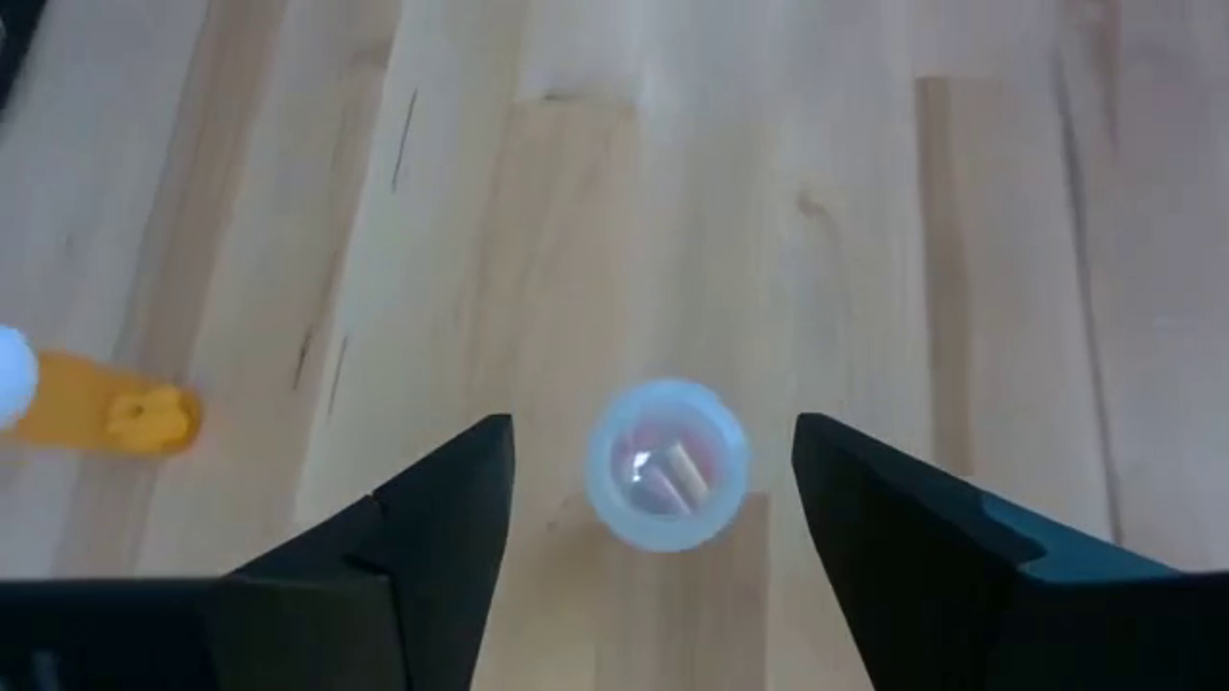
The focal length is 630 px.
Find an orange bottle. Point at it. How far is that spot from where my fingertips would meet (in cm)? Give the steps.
Where the fingertips would meet: at (670, 450), depth ≈ 10.9 cm
Orange bottle: at (96, 415), depth ≈ 15.7 cm
Ahead = object depth − fingertip depth = 15.7 − 10.9 = 4.8 cm
Right of the fingertips ≈ -14.0 cm
Down from the fingertips ≈ 0.0 cm
Straight-line distance = √(ahead² + right² + down²) = √(4.8² + (-14.0)² + 0.0²) = 14.8 cm
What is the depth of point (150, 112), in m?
0.22
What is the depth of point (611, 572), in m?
0.17
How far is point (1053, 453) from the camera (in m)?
0.17
